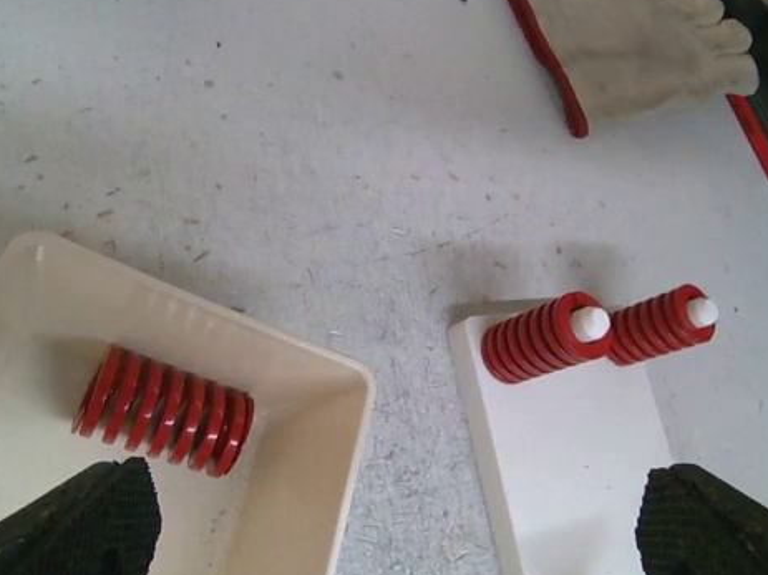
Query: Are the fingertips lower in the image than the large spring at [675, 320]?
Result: yes
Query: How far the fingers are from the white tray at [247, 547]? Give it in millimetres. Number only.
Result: 145
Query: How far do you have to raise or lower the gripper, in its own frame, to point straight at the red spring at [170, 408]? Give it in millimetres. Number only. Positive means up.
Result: -55
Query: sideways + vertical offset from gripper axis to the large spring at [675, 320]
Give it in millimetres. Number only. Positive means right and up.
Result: 128, -80
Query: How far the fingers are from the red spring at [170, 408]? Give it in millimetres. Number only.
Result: 132
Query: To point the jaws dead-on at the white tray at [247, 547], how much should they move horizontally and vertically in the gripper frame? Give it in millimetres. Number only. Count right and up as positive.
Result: -53, -106
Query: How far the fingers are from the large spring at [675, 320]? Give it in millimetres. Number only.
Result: 247
